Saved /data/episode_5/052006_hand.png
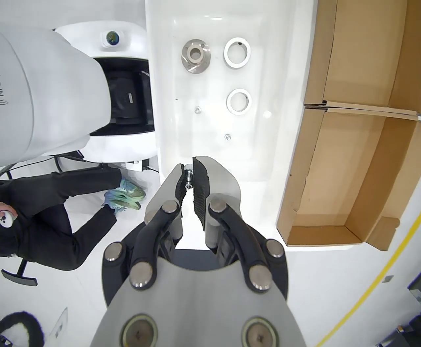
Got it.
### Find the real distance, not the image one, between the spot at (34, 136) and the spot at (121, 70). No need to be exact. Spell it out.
five hundred fifty-two millimetres

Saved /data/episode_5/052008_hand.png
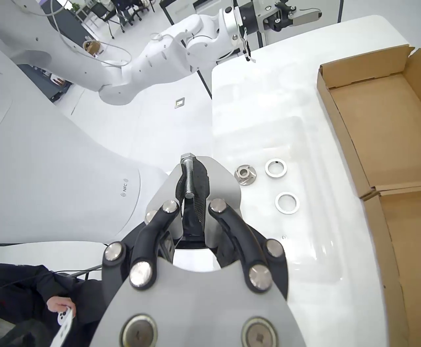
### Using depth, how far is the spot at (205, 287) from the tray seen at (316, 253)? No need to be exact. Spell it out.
three hundred fifty-two millimetres

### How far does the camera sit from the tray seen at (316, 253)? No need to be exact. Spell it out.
two hundred ninety-five millimetres

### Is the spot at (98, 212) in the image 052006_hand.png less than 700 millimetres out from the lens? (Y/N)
N

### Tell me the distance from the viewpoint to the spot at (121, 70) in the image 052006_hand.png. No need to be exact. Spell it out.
six hundred thirty-three millimetres

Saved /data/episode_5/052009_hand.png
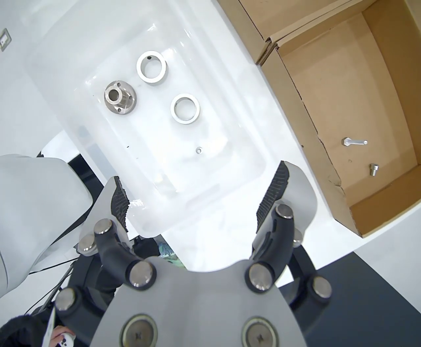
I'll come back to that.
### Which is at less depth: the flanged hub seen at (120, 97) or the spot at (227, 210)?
the flanged hub seen at (120, 97)

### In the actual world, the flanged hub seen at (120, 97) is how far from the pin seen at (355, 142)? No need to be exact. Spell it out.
four hundred seven millimetres

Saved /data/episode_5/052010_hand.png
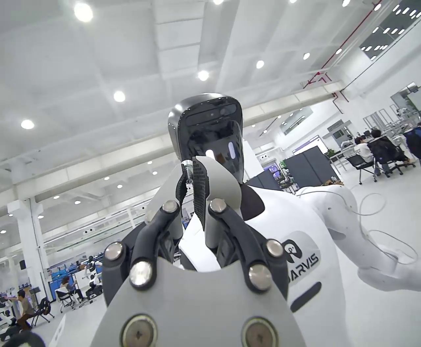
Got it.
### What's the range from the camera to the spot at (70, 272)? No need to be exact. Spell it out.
four thousand three hundred sixty-one millimetres

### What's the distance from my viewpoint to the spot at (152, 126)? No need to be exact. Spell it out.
four thousand two hundred forty-five millimetres

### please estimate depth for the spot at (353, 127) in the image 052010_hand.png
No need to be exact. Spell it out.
four thousand three hundred twenty-nine millimetres

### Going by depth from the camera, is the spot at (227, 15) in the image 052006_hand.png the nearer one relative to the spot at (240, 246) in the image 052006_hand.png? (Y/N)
N

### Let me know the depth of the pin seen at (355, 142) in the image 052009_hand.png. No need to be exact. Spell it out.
two hundred fifty-four millimetres

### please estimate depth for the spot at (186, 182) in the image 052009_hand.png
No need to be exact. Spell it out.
three hundred two millimetres

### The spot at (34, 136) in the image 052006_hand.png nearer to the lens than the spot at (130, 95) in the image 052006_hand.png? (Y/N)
Y

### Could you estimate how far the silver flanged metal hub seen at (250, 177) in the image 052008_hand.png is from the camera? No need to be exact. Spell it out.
three hundred ninety-four millimetres

